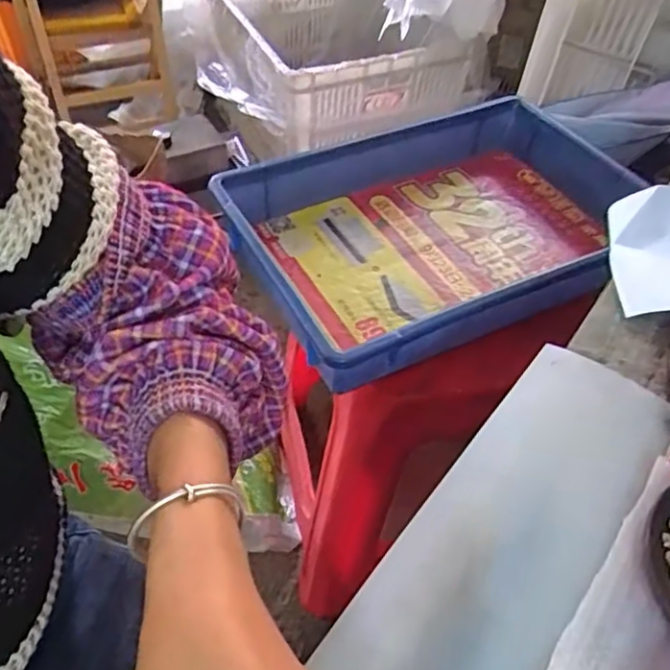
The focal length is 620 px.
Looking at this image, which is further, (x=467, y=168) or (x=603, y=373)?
(x=467, y=168)

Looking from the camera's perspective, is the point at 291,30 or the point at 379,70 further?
the point at 291,30

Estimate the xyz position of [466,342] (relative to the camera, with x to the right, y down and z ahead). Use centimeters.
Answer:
(12.5, 0.7, 60.8)

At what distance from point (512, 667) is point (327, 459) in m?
0.381

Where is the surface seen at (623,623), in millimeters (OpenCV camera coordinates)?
(138, 139, 305)

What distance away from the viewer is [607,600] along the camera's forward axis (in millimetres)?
311

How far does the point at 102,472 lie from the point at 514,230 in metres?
0.605

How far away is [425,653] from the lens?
0.955 feet

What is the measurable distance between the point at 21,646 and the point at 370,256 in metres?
0.509

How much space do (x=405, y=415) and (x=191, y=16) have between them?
1420 mm

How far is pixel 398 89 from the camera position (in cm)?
137.7

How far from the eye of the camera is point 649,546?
1.074ft

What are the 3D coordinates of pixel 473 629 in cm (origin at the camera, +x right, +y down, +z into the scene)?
(6.6, 14.0, 29.8)

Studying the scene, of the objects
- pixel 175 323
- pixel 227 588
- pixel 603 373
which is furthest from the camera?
pixel 603 373

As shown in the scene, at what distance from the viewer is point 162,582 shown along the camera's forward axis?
0.712 ft

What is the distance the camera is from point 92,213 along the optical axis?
28.1cm

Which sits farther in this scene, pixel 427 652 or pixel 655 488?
pixel 655 488

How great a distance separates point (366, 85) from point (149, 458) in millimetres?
1208

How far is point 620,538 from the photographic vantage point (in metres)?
0.331

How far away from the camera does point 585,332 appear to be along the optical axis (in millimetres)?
444

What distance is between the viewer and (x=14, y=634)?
1.008ft

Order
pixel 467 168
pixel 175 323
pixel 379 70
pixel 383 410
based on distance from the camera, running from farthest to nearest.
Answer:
1. pixel 379 70
2. pixel 467 168
3. pixel 383 410
4. pixel 175 323

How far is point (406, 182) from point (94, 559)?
0.589 metres
